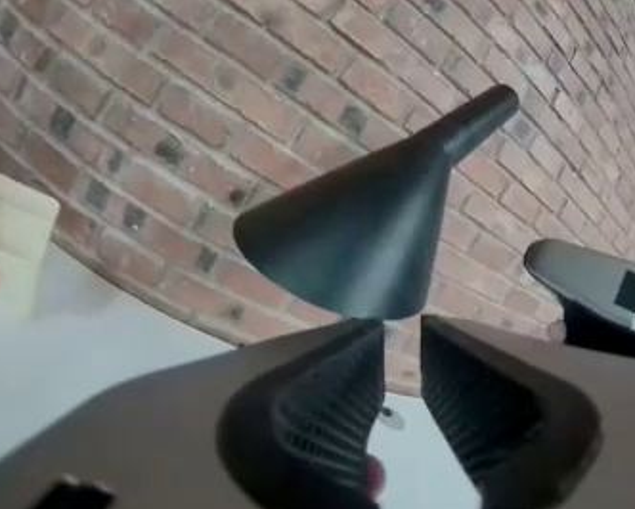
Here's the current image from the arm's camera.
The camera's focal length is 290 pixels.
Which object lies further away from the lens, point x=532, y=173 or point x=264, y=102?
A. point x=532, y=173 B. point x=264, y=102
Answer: A
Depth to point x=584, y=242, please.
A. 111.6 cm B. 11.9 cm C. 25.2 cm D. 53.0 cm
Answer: D
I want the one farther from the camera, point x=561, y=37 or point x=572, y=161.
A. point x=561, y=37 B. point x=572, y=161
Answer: B
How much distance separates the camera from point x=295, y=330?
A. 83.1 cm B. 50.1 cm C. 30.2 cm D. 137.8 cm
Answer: B
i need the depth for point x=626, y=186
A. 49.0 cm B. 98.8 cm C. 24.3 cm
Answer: A
